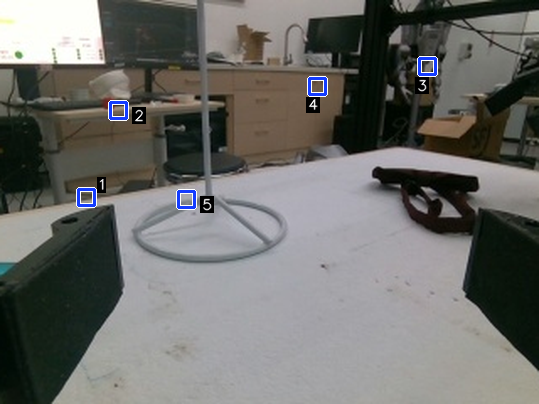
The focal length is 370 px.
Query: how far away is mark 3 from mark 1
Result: 3.22 metres
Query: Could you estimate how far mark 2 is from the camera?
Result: 1.38 metres
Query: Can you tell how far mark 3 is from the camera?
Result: 3.55 metres
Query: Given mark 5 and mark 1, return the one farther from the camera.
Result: Mark 1
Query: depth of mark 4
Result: 3.45 metres
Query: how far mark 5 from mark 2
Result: 1.13 metres
